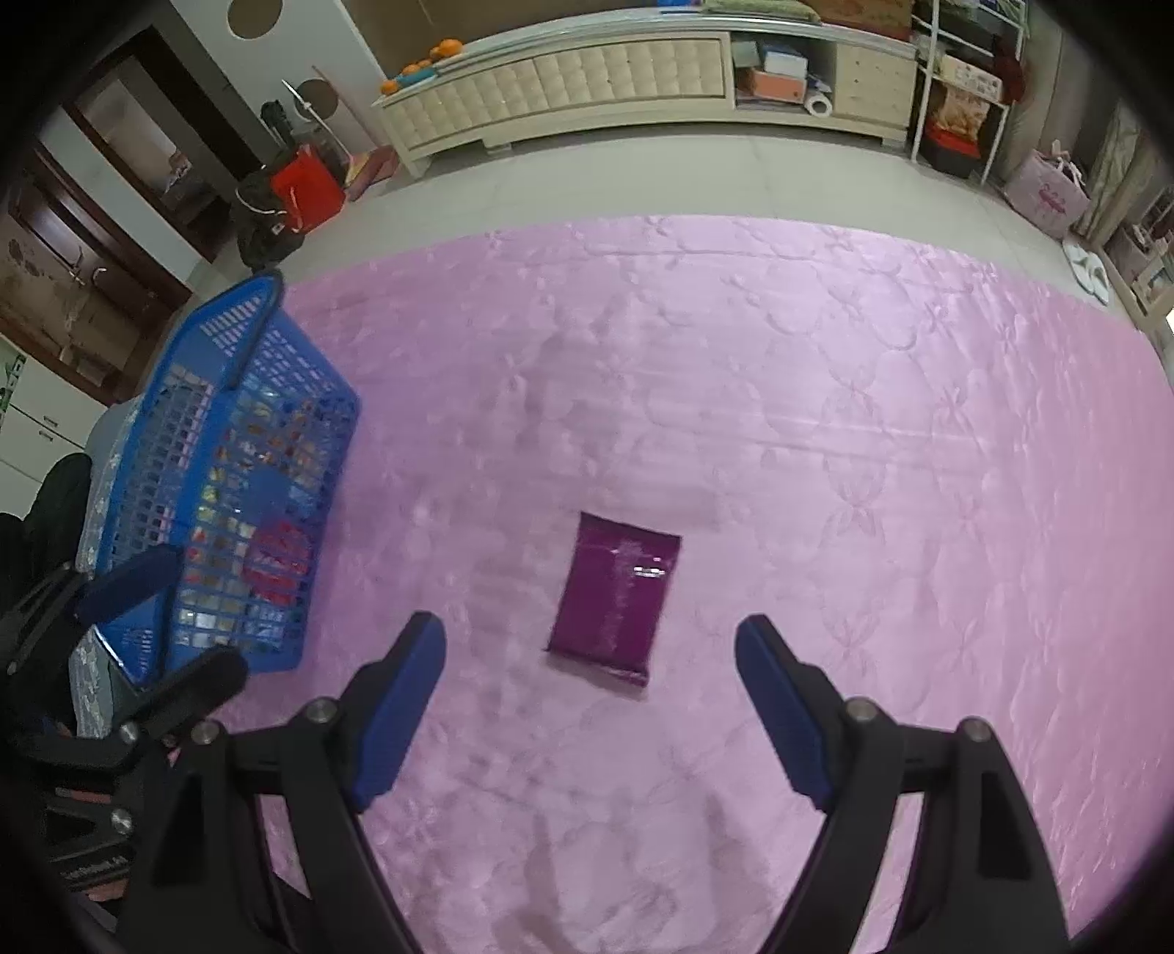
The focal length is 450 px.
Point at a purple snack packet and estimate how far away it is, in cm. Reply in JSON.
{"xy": [614, 597], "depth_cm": 21.3}
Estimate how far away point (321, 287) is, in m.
0.383
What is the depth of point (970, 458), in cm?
19.4
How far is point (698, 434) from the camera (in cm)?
23.6
